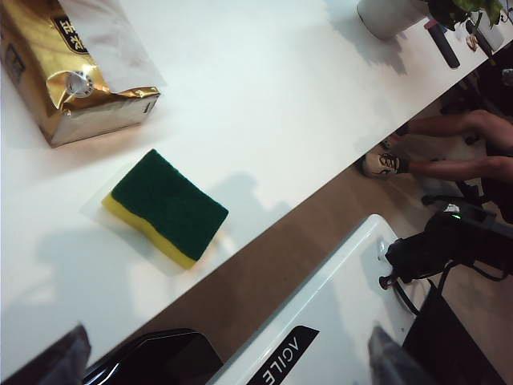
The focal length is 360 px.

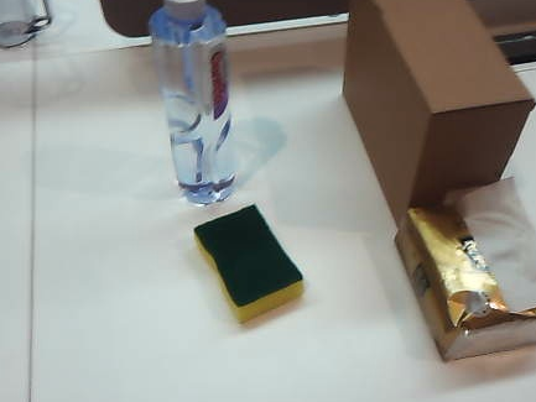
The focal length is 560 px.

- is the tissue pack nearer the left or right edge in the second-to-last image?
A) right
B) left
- B)
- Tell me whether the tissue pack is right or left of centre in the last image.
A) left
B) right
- B)
